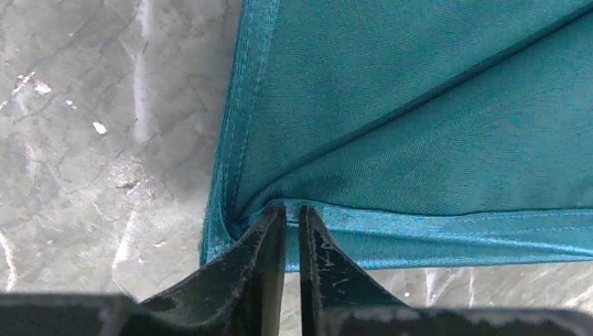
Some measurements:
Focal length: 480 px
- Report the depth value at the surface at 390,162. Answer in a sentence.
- The camera depth at the surface at 390,162 is 6 inches.
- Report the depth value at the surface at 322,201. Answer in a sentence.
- The camera depth at the surface at 322,201 is 6 inches.
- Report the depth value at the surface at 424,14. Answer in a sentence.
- The camera depth at the surface at 424,14 is 5 inches.
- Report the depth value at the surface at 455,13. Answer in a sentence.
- The camera depth at the surface at 455,13 is 5 inches.
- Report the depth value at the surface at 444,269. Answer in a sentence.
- The camera depth at the surface at 444,269 is 8 inches.
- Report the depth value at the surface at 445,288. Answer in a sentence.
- The camera depth at the surface at 445,288 is 8 inches.
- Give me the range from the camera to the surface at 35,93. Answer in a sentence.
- The surface at 35,93 sits 4 inches from the camera.
